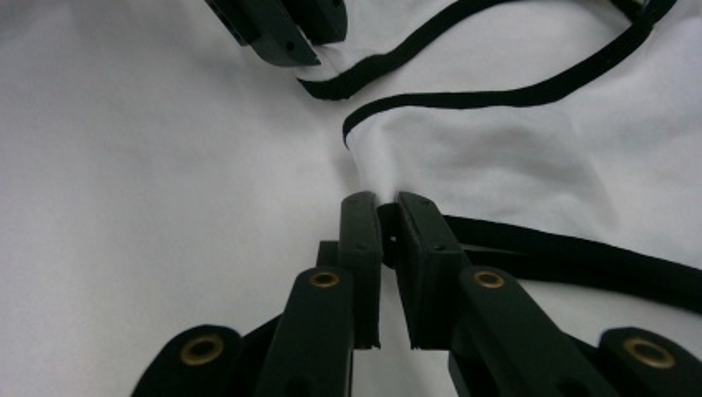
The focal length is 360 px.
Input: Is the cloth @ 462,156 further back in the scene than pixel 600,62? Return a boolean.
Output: False
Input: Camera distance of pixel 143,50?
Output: 15.7 cm.
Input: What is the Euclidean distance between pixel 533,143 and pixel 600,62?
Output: 5.8 cm.
